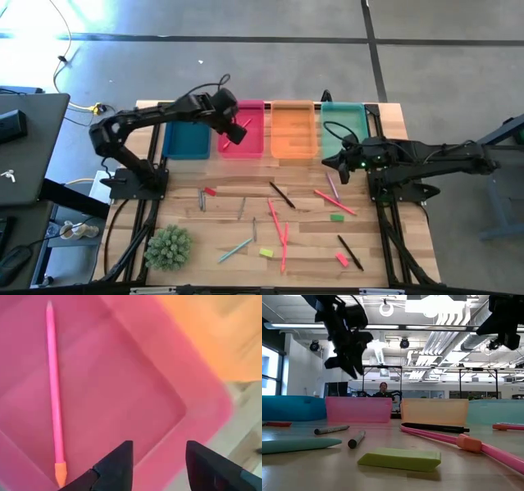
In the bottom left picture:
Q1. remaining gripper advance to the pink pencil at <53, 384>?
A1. 4.8 in

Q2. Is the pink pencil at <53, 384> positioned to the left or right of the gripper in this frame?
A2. Left

